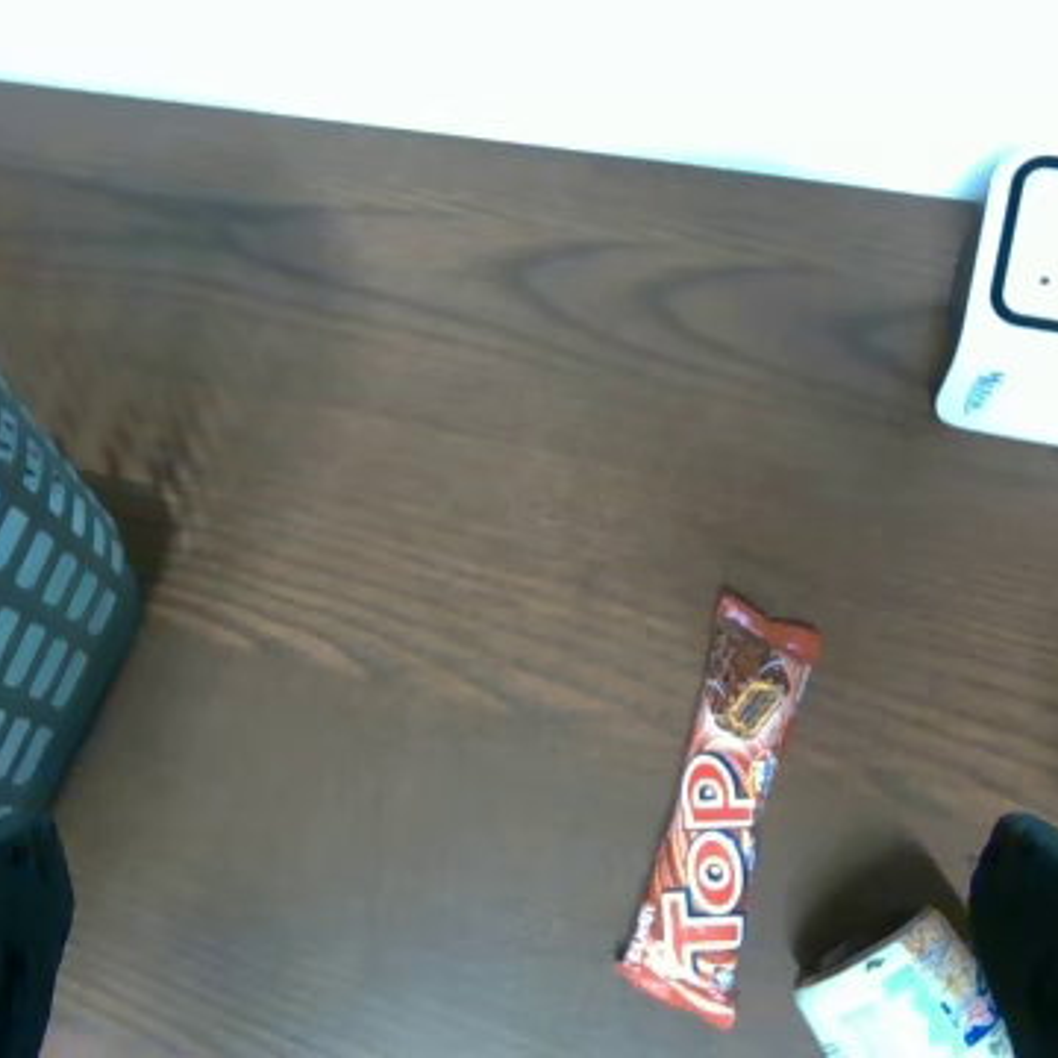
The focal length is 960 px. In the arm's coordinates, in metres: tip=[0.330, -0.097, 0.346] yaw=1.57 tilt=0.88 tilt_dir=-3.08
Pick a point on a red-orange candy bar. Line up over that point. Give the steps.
Red-orange candy bar: at (762, 650)
Spot straight below the gripper: (560, 941)
Error right in the picture ≈ 0.096 m
Error up in the picture ≈ 0.126 m
Picture right, in the arm's axes = (cos(yaw), sin(yaw)) = (cos(1.57), sin(1.57)) = (0.001, 1.000)
Picture up, in the arm's axes = (-sin(yaw), cos(yaw)) = (-1.000, 0.001)
Move = error right × picture right + error up × picture up = 0.096 × (0.001, 1.000) + 0.126 × (-1.000, 0.001) = (-0.126, 0.096) m
New position = tip + move = (0.330, -0.097) + (-0.126, 0.096) = (0.204, -0.001) m
Length of the move = √((-0.126)² + 0.096²) = 0.158 m
Lined up before the move (within 0.02 m)? 0.158 ≥ 0.02, so no
